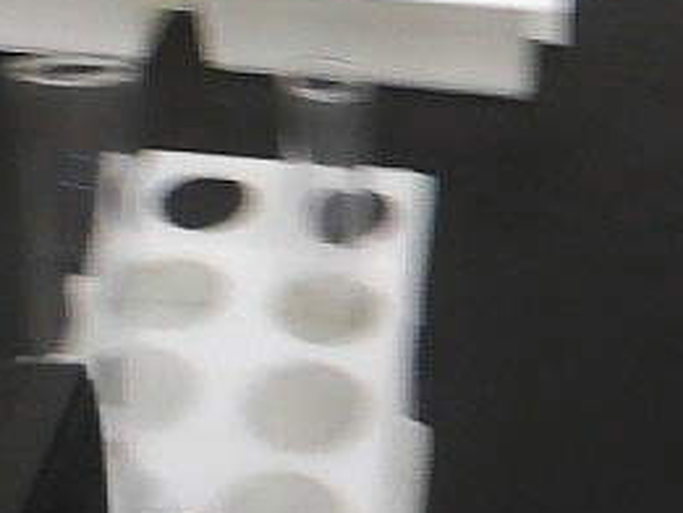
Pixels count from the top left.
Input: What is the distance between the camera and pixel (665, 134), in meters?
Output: about 0.49 m
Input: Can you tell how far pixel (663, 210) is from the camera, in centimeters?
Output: about 46 cm
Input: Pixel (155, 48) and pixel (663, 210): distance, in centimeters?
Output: about 22 cm
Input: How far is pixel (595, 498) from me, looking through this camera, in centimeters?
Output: about 36 cm
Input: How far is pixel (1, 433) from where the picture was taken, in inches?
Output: about 4 in
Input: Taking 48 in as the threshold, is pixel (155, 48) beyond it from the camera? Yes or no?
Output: no
